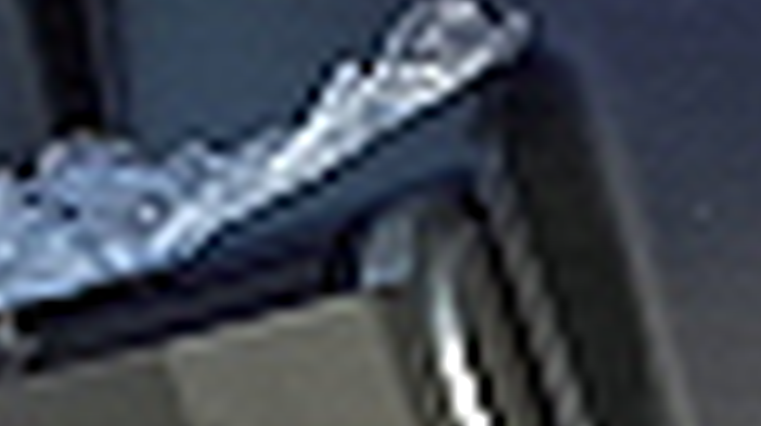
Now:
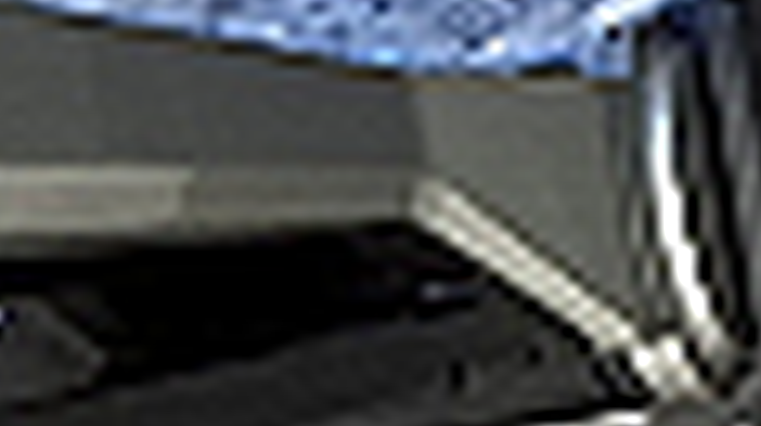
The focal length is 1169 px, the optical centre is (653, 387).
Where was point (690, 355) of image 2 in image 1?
out of view
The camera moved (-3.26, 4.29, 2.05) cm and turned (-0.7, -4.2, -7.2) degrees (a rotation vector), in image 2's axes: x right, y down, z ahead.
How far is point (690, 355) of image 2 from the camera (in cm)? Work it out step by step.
In image 1: out of view, so can't triangulate
Depth: about 33.3 cm
